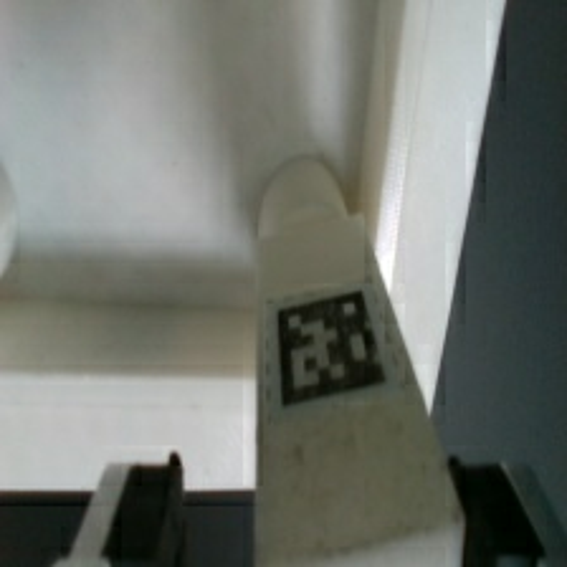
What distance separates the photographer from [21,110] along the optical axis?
127 millimetres

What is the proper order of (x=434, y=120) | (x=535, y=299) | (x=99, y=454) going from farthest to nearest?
1. (x=535, y=299)
2. (x=99, y=454)
3. (x=434, y=120)

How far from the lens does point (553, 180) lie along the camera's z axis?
0.504 ft

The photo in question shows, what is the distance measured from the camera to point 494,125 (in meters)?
0.15

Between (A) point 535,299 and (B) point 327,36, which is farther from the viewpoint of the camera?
(A) point 535,299

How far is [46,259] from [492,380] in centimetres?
18.0

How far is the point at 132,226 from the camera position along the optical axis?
0.458 feet

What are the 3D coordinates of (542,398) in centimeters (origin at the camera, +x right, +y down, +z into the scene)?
(11.5, 3.0, 18.1)

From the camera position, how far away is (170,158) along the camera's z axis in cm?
13.5

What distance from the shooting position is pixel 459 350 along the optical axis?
170 millimetres

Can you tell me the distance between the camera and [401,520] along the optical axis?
0.06 m

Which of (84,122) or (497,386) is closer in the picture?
(84,122)

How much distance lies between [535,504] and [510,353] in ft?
0.37

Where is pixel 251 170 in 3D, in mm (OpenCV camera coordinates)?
(-12, -21, 139)

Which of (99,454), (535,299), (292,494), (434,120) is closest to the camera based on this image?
(292,494)

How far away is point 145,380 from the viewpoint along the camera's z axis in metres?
0.13

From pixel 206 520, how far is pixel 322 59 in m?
0.12

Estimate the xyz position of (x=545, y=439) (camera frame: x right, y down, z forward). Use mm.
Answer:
(121, 42, 188)

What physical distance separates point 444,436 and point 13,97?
182mm

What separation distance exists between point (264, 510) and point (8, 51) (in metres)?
0.12

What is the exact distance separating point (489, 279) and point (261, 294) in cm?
10.9

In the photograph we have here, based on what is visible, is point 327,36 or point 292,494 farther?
point 327,36

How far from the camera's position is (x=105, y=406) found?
0.13 meters
